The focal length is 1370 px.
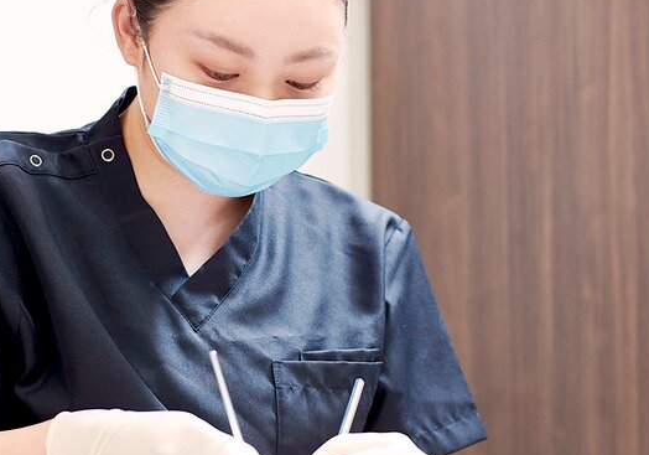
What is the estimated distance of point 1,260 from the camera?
1.30 metres

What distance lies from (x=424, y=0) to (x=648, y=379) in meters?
0.83

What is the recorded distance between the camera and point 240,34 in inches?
50.3

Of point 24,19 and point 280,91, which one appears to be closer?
point 280,91

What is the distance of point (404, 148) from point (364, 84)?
20cm

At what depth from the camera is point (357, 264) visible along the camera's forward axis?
150 centimetres

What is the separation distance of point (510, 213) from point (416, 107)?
30 cm

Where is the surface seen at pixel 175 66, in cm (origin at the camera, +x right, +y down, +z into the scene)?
(-14, -15, 131)

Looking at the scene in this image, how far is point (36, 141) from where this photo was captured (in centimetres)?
141

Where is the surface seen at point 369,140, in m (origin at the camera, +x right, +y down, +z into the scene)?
(0.09, -0.17, 2.69)

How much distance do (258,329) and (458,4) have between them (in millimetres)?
1255

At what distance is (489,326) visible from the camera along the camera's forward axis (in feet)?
7.79

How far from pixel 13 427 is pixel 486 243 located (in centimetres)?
125

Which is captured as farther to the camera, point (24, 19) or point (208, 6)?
point (24, 19)

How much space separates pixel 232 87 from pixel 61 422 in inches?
14.8

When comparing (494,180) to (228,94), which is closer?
(228,94)

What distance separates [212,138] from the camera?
1307mm

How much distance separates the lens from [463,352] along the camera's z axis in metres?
2.40

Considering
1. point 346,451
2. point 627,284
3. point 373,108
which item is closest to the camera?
point 346,451

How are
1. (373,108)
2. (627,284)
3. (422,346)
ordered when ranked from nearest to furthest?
(422,346) → (627,284) → (373,108)

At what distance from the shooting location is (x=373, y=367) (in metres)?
1.43

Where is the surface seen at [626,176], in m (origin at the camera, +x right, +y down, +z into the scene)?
(0.48, -0.08, 2.22)

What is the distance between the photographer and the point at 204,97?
4.24ft
